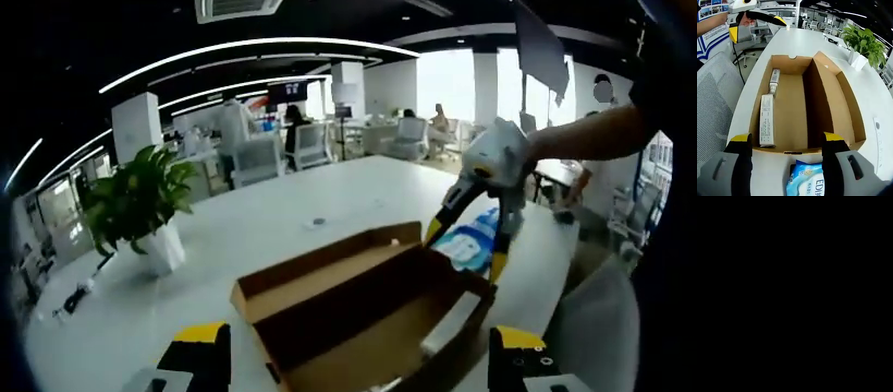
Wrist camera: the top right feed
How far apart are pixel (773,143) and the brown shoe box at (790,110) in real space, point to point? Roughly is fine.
distance from pixel (773,143) to the brown shoe box at (790,110) is roughly 12 cm
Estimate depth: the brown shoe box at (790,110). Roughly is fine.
The camera sees the brown shoe box at (790,110) at a depth of 26 cm.
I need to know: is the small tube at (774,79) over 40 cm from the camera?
No
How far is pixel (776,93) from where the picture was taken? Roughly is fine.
The camera sees pixel (776,93) at a depth of 28 cm.
